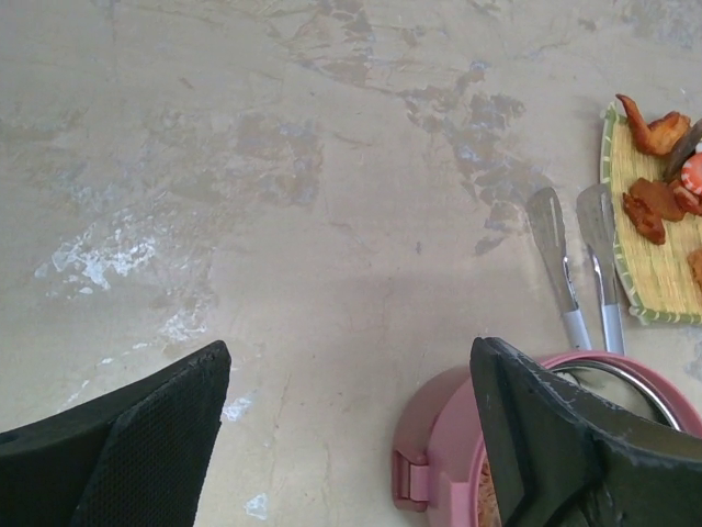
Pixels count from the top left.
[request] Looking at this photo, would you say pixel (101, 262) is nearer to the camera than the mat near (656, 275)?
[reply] yep
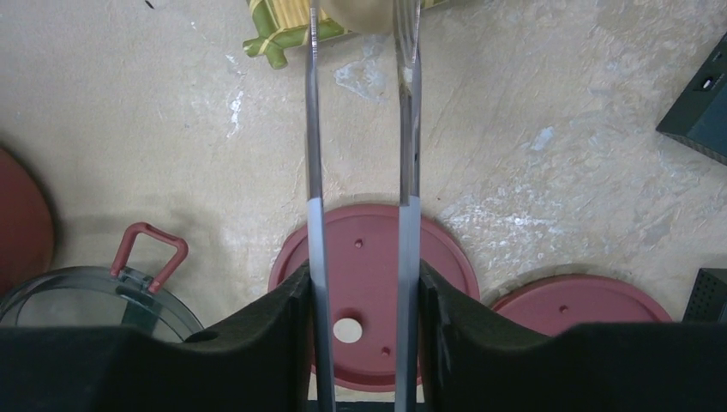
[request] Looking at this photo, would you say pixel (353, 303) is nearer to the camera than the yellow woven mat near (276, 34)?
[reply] nope
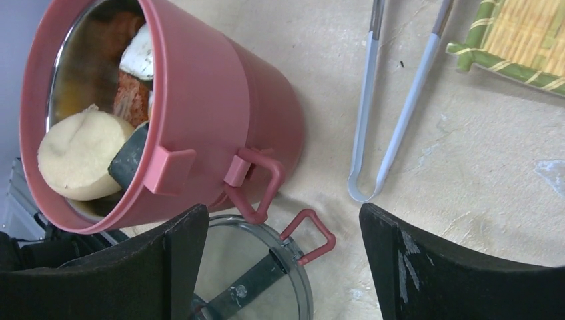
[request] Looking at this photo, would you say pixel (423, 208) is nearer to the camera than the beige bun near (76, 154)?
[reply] nope
